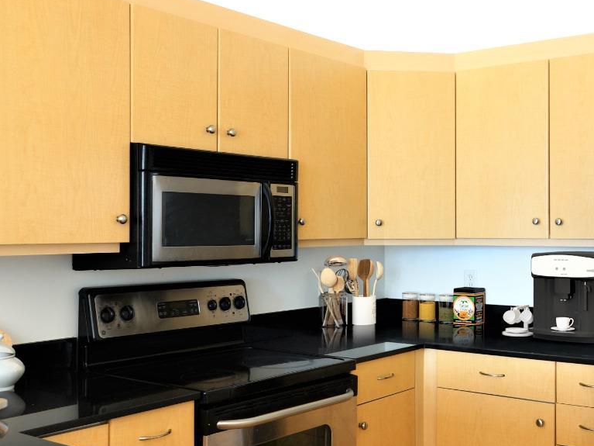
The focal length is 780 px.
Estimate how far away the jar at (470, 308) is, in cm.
393.4
